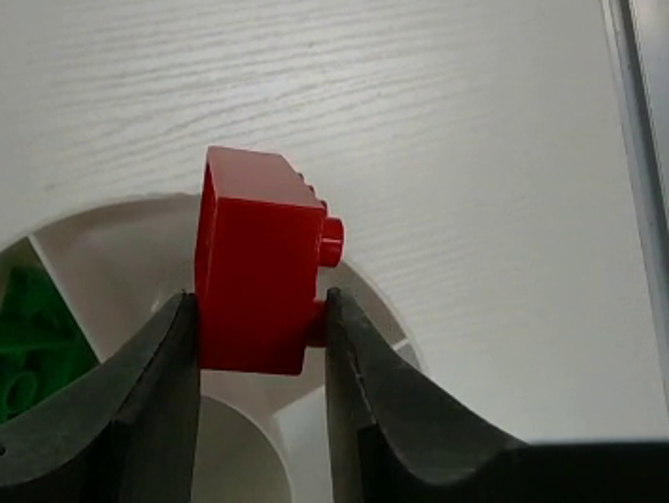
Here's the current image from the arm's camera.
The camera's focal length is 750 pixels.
**Question:** How much approach distance remains between the fingertips and the dish seen at (89, 227)? (in cm) Reply in plain English.
**Answer:** Still 4.1 centimetres.

**Question:** Is the gap between the fingertips and the red lego seen at (252, 248) smaller than 3 centimetres?
**Answer:** yes

